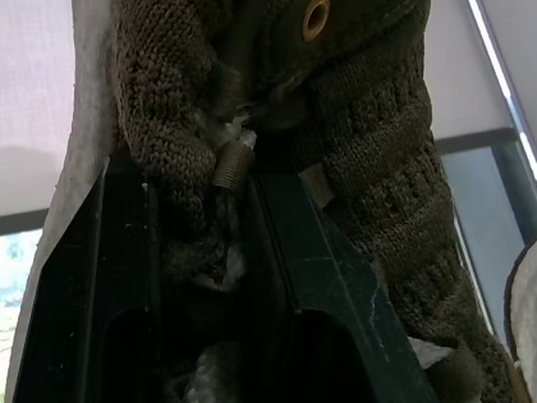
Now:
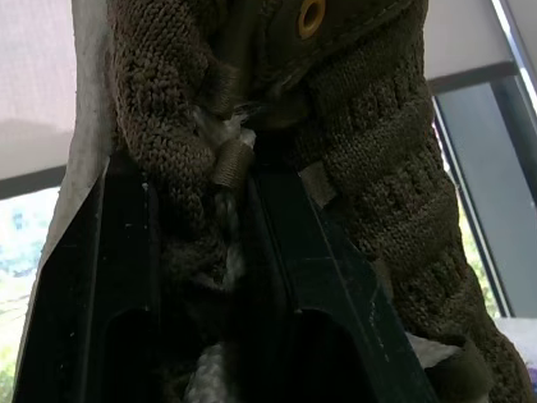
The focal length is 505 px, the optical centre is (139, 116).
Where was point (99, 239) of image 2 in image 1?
on the gripper
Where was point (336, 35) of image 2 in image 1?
on the gripper
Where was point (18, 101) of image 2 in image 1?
[23, 132]
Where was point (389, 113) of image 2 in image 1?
on the gripper
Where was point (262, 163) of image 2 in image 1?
on the gripper
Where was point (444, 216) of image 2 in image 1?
on the gripper
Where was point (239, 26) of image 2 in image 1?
moved
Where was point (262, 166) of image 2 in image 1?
on the gripper
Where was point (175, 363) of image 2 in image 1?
on the gripper
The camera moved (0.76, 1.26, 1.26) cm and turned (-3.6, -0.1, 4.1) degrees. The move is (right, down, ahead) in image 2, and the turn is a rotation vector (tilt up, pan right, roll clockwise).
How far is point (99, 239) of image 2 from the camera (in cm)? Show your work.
Same point in image 1: it moves with the camera, so can't triangulate
Depth ~ 6.8 cm
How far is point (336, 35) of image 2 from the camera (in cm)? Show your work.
Same point in image 1: it moves with the camera, so can't triangulate
Depth ~ 8.5 cm
